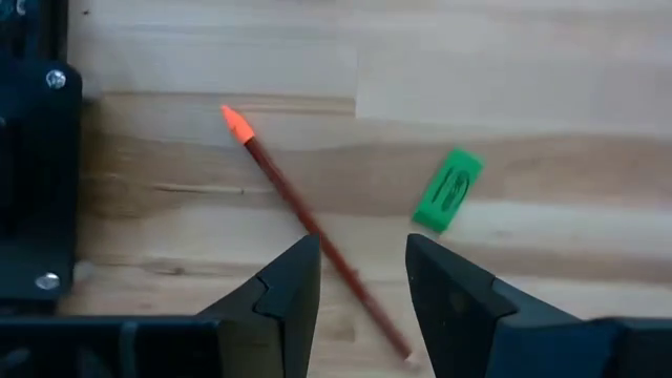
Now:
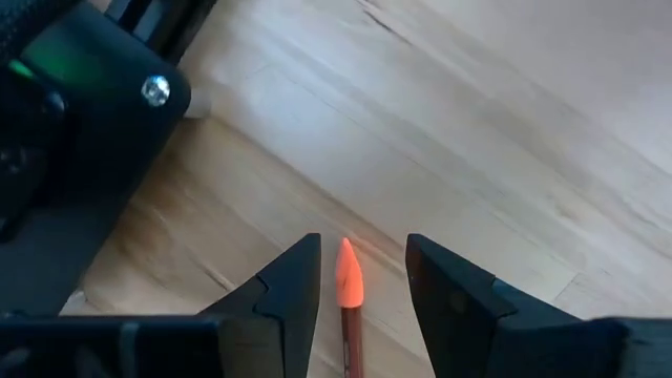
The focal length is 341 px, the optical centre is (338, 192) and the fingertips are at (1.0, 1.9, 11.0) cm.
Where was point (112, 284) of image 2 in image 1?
[106, 241]
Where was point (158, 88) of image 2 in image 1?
[56, 77]
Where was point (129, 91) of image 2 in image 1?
[38, 88]
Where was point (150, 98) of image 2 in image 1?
[53, 84]
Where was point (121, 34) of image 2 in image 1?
[15, 60]
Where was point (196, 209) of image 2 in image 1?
[134, 156]
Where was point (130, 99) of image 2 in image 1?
[41, 94]
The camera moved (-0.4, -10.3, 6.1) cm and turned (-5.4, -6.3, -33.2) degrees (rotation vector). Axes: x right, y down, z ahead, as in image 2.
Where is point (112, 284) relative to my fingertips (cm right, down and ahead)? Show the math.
Match in image 1: (106, 241)
Lens distortion: small
With the camera's turn undone = (106, 241) rotated by (5.4, 6.3, 33.2) degrees = (173, 91)
Parallax in y = 91 − 284 = -193 px
Pixels from centre = 91 − 192 = -101 px
Depth = (focal length × move down − pixels from centre × move ahead) / parallax = (341 × (-10.3) − (-101) × 6.1) / (-193) = (-3512.3 − (-616.1)) / (-193) = -2896.2 / (-193) = 15.0 cm
Right of the camera = (x − centre x) × depth / focal length = (112 − 338) × 15.0 / 341 = -9.9 cm
Down from the camera = (y − centre y) × depth / focal length = (284 − 192) × 15.0 / 341 = 4.0 cm
From the fingertips = (right, down, depth) − fingertips = (-9.9, 4.0, 15.0) − (1.0, 1.9, 11.0) = (-10.9, 2.1, 4.0) cm
Would closing now pinch that exact spot? no
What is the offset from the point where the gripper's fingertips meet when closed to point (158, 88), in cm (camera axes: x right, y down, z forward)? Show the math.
Match in image 1: (56, 77)
Lens distortion: small
With the camera's turn undone = (56, 77) rotated by (5.4, 6.3, 33.2) degrees = (212, -75)
Parallax in y = -75 − 88 = -163 px
Pixels from centre = -75 − 192 = -267 px
Depth = (focal length × move down − pixels from centre × move ahead) / parallax = (341 × (-10.3) − (-267) × 6.1) / (-163) = (-3512.3 − (-1628.7)) / (-163) = -1883.6 / (-163) = 11.6 cm
Right of the camera = (x − centre x) × depth / focal length = (158 − 338) × 11.6 / 341 = -6.1 cm
Down from the camera = (y − centre y) × depth / focal length = (88 − 192) × 11.6 / 341 = -3.5 cm
From the fingertips = (right, down, depth) − fingertips = (-6.1, -3.5, 11.6) − (1.0, 1.9, 11.0) = (-7.1, -5.4, 0.6) cm
Would closing now pinch that exact spot? no
